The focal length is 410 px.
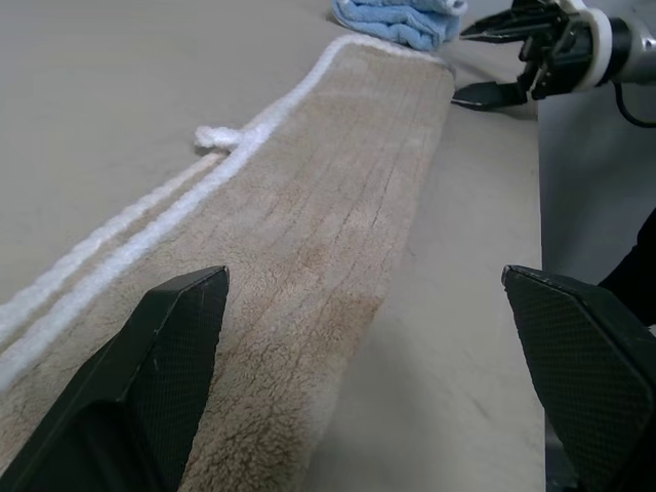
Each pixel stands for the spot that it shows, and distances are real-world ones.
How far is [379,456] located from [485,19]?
344 mm

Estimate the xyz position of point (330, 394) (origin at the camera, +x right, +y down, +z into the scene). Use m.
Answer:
(0.000, 0.047, 0.130)

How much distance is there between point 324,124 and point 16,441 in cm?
21.7

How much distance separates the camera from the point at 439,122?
0.308 meters

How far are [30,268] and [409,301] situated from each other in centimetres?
15.2

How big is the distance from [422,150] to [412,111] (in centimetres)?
6.0

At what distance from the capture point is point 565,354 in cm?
7.5

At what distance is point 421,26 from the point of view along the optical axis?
0.454 m

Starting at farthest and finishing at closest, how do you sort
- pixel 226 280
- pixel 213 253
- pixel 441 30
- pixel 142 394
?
pixel 441 30, pixel 213 253, pixel 226 280, pixel 142 394

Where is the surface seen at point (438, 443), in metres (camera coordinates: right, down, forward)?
(0.037, 0.065, 0.135)

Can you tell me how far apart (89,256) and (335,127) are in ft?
0.534

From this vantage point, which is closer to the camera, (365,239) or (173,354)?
(173,354)

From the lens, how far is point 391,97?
1.044ft

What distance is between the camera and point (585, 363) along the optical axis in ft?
0.227

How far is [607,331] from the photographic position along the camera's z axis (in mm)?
65

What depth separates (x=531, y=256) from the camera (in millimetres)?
224

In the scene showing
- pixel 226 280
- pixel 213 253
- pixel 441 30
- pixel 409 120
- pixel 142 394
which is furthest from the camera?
pixel 441 30

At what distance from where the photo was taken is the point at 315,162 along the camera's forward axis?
8.77 inches

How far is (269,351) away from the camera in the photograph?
127mm

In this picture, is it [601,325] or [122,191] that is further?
[122,191]

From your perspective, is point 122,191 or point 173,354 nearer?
point 173,354

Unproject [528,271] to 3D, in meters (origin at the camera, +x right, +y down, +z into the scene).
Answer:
(0.046, 0.005, 0.093)

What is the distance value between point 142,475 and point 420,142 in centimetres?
25.3
